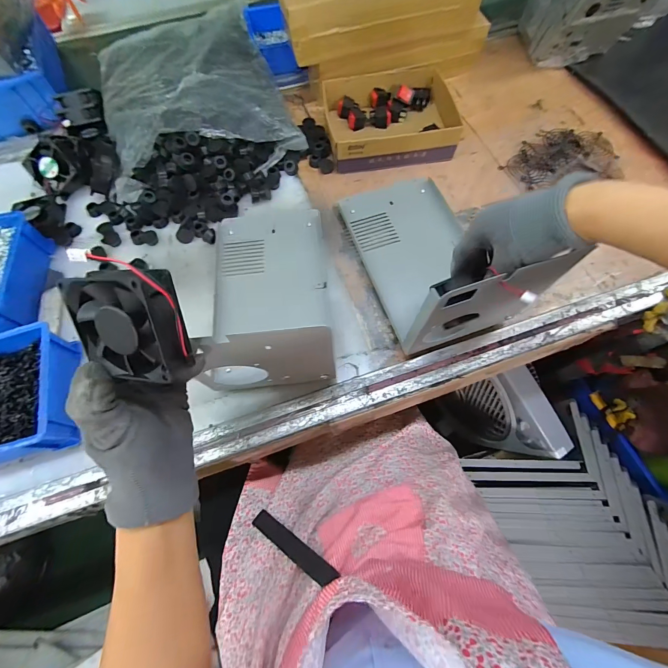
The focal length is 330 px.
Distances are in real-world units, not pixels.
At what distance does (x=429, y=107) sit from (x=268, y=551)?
0.748 metres

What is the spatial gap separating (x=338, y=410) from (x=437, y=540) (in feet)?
0.609

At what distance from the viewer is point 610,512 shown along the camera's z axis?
2.039 ft

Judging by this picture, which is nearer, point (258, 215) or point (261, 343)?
point (261, 343)

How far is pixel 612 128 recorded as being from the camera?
55.0 cm

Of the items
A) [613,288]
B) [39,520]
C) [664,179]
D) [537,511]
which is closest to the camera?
[39,520]

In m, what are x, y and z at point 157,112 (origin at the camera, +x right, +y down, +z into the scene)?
(-0.259, -0.327, 0.482)

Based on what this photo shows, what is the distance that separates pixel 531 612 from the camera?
1.182ft

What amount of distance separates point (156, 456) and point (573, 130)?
767 mm

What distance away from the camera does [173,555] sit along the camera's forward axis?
10.19 inches

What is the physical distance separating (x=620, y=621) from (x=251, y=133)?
105.7 centimetres

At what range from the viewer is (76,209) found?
53.7 cm

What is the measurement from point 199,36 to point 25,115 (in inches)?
13.66

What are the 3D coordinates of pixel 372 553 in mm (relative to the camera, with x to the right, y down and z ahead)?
(47, 269, 400)

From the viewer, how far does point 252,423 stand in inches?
15.88

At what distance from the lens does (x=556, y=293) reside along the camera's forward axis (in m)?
0.459

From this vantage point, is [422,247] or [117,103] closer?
[422,247]

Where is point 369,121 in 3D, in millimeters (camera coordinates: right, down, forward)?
(62, -374, 577)

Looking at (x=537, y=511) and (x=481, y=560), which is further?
(x=537, y=511)

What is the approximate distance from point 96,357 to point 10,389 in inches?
10.77

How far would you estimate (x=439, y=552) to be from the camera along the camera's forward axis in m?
0.374

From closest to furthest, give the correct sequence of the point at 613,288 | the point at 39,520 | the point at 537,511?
the point at 39,520, the point at 613,288, the point at 537,511

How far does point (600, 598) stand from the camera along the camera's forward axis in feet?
1.959
